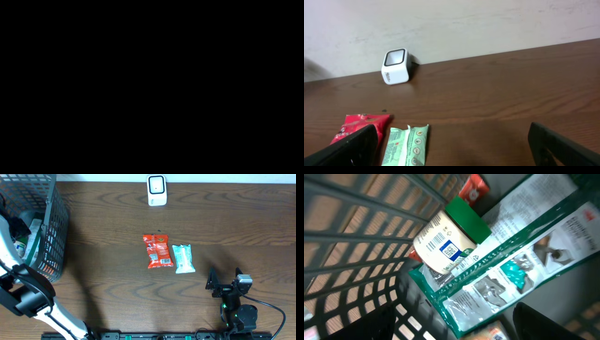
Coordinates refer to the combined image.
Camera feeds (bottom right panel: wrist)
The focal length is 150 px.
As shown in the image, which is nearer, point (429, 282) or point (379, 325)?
point (379, 325)

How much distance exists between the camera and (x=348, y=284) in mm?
172

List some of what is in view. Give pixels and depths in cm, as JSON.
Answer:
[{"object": "jar", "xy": [442, 243], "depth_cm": 17.0}, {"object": "flat green-edged package", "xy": [512, 270], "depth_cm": 21.3}]

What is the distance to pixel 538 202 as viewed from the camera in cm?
19.5

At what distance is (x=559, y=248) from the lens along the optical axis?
0.640ft

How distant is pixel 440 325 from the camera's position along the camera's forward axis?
260 mm

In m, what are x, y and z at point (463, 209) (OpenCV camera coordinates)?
(0.011, -0.051, 0.160)

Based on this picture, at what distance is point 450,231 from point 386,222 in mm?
66

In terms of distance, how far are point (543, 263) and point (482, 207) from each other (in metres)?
0.116

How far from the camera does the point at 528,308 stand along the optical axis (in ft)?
0.266

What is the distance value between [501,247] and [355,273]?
0.188 metres

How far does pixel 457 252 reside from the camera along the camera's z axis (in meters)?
0.174

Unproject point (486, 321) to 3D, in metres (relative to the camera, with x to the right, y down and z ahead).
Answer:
(0.052, 0.100, 0.232)

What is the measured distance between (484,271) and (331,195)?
0.188 m

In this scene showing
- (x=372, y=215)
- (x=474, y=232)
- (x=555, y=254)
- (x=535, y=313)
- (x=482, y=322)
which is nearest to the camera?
(x=535, y=313)

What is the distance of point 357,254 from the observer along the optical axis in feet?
0.485

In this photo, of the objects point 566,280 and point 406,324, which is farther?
point 406,324

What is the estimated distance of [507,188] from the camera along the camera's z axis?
0.211 meters
